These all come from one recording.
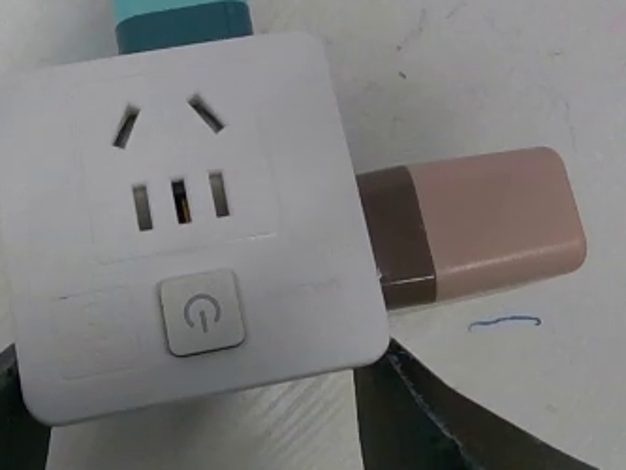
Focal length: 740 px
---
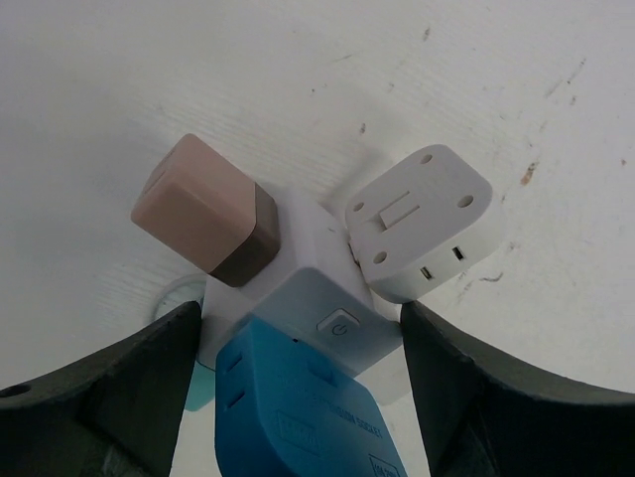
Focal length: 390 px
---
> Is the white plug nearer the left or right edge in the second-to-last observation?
Left
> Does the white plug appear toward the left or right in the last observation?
Right
